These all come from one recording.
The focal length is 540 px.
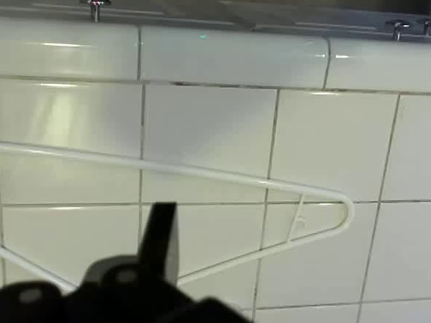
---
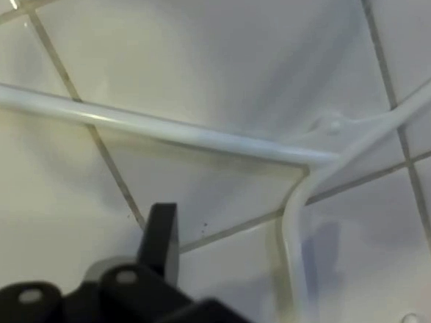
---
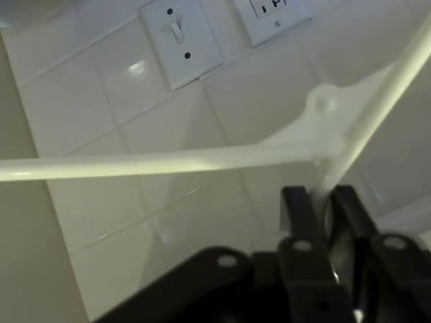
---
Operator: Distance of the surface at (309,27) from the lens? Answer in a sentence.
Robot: The surface at (309,27) lies at roughly 56.3 centimeters from the camera.
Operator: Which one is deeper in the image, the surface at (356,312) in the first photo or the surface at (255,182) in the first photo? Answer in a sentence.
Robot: For the surface at (255,182) in the first photo versus the surface at (356,312) in the first photo, the deeper object is the surface at (356,312) in the first photo.
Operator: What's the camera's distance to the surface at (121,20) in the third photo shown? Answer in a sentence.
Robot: The surface at (121,20) in the third photo shown appears at a camera distance of 63.9 centimeters.
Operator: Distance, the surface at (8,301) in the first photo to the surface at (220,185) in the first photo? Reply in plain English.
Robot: Straight-line distance, the surface at (8,301) in the first photo to the surface at (220,185) in the first photo: 36.1 centimeters.
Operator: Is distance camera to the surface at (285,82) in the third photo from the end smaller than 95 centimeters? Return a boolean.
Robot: True
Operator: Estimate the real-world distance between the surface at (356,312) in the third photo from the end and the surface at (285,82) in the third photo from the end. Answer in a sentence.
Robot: The segment joining the surface at (356,312) in the third photo from the end and the surface at (285,82) in the third photo from the end has a length of 25.2 centimeters.
